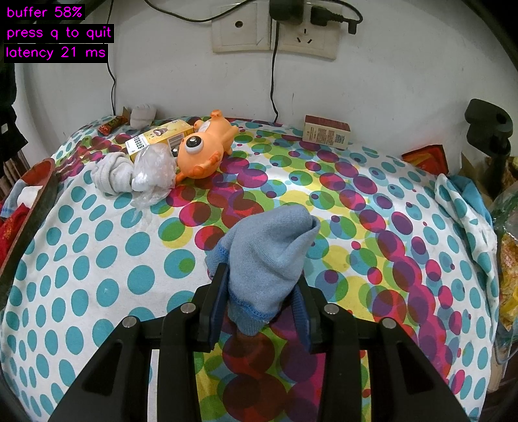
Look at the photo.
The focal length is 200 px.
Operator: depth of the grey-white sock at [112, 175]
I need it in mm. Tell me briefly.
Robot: Somewhere near 253 mm.
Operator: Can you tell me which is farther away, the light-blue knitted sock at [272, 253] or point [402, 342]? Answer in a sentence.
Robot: My answer is the light-blue knitted sock at [272, 253].
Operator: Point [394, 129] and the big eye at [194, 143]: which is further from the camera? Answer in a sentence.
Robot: Point [394, 129] is further away.
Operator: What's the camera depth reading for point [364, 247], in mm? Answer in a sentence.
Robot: Point [364, 247] sits about 224 mm away.
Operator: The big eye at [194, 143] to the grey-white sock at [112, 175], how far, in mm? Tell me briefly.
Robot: Looks like 148 mm.
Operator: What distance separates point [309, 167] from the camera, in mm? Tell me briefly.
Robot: Maybe 324 mm.
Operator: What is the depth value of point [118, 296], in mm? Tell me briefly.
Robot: About 167 mm.
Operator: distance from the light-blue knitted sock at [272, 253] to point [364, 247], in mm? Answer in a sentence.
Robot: They're about 177 mm apart.
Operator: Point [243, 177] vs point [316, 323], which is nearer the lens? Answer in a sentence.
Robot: Point [316, 323] is closer.
